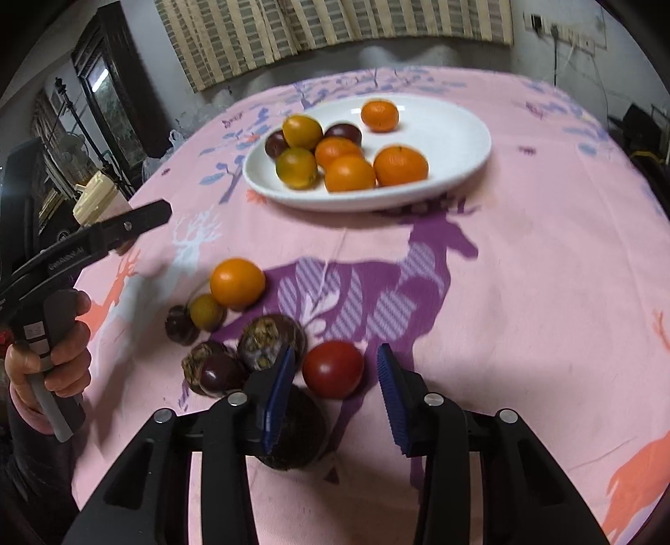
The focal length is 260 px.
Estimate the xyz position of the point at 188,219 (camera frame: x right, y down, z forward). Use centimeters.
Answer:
(-18.2, -8.1, 27.2)

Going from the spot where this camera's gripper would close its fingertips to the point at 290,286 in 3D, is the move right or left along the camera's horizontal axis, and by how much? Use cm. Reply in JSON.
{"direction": "left", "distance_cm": 3.3}

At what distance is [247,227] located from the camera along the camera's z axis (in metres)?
0.225

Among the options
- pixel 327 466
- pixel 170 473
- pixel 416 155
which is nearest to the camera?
pixel 170 473

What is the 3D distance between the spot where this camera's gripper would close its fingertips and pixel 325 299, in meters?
0.046

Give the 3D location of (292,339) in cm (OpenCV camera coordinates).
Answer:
(-2.4, 2.9, 13.6)

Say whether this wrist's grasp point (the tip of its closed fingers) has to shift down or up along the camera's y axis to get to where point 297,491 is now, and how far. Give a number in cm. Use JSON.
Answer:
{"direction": "down", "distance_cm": 7.0}

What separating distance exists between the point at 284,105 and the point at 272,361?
498 mm

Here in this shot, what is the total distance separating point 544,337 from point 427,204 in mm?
131

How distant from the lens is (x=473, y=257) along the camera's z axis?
0.152 m

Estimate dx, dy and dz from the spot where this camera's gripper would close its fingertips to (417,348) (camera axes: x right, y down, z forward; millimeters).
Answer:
(43, -3, 3)

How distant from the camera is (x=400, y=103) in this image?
0.899 feet

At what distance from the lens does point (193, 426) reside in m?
0.065

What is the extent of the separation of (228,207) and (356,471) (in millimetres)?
267

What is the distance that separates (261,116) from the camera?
0.417 meters

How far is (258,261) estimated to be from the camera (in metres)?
0.198

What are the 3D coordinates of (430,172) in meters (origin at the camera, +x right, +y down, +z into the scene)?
(0.084, -0.102, 0.205)

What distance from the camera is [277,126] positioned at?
360 mm

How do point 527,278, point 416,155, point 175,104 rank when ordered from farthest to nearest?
1. point 175,104
2. point 416,155
3. point 527,278

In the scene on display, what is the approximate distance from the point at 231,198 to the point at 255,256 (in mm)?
111

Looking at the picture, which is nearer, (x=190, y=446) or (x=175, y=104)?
(x=190, y=446)

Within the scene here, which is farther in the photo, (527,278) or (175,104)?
(175,104)

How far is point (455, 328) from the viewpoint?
0.132 metres

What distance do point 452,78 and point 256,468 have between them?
67.2 cm

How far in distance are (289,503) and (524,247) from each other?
0.703 ft

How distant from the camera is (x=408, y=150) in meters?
0.170

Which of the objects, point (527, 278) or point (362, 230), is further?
point (362, 230)
